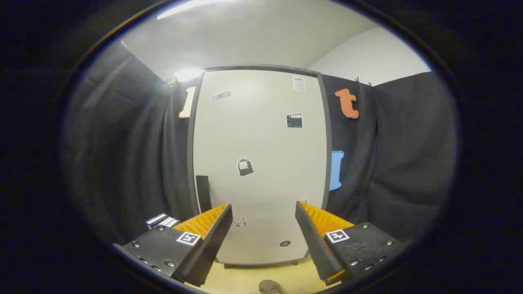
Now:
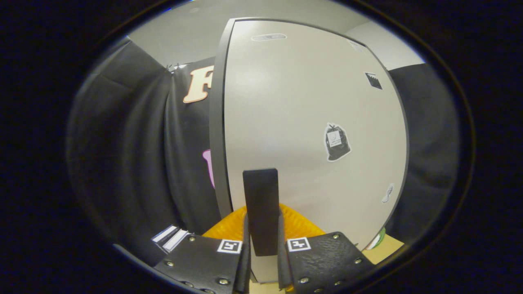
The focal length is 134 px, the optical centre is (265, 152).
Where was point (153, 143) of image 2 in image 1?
[153, 148]
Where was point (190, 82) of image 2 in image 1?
[185, 98]
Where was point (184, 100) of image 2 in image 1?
[179, 115]
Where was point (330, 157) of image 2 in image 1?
[240, 174]
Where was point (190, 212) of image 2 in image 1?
[177, 205]
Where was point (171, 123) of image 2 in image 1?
[168, 133]
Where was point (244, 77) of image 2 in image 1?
[203, 128]
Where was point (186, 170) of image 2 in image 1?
[177, 172]
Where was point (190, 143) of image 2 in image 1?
[182, 150]
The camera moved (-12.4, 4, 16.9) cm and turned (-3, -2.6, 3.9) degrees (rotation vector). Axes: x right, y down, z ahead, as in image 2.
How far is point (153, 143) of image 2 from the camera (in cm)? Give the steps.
In image 1: (153, 148)
Lens distortion: too large to triangulate
Estimated depth ≈ 55.5 cm
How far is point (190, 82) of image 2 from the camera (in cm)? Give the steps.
In image 1: (185, 98)
Lens distortion: too large to triangulate
Estimated depth ≈ 68.5 cm
